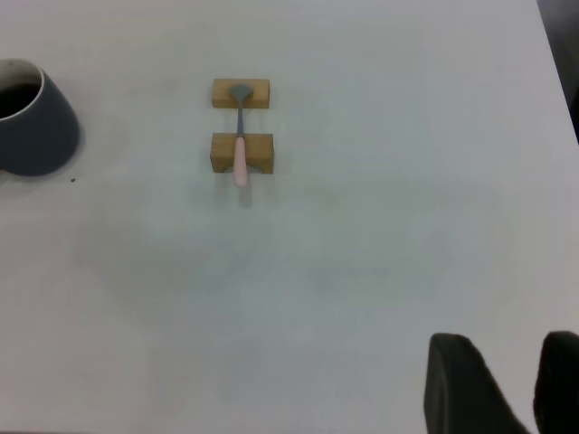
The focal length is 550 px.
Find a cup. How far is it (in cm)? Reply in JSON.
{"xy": [32, 126], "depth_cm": 49.9}
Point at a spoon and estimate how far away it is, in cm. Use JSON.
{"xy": [241, 145], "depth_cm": 53.4}
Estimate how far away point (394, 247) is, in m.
0.513
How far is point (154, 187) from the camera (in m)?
0.541
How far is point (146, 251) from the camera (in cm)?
50.9
